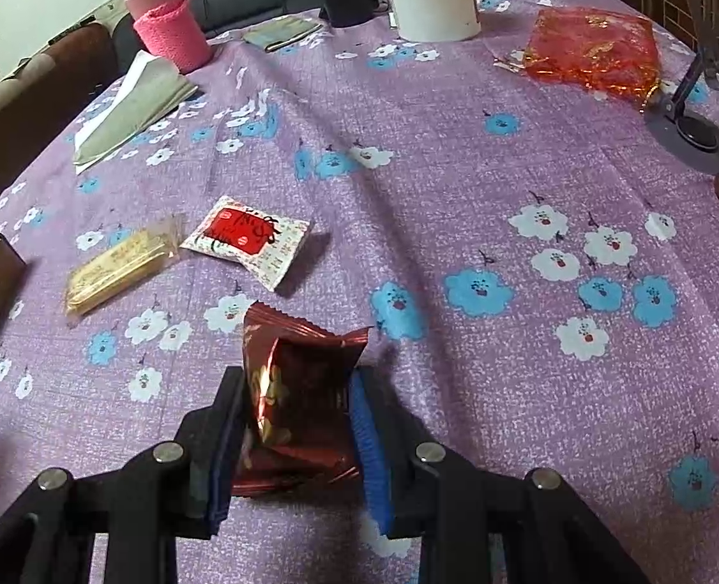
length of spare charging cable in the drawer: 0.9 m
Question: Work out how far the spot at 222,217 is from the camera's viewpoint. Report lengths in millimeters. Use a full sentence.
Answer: Looking through the camera, the spot at 222,217 is about 191 mm away.

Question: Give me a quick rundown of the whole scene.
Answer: A two-jaw gripper is over a table covered with a purple flowered cloth, with a shiny wrapped packet between its jaws. Two more small wrapped items lie just beyond it. Further back there are folded cloths, a pink fuzzy item, a white container and a sheer reddish-orange pouch.

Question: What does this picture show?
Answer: A gripper with a wrapped packet between its jaws, above a flower-patterned tablecloth with other small items on it.

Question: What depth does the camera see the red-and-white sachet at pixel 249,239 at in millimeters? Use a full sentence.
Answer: The red-and-white sachet at pixel 249,239 has a depth from the camera of 178 mm.

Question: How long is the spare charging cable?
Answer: The spare charging cable is 0.9 m long.

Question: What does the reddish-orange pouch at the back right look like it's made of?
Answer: Sheer, mesh-like fabric

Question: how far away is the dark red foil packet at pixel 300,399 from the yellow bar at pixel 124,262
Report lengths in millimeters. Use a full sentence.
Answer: In the real scene, the yellow bar at pixel 124,262 and the dark red foil packet at pixel 300,399 are separated by 156 mm, point to point.

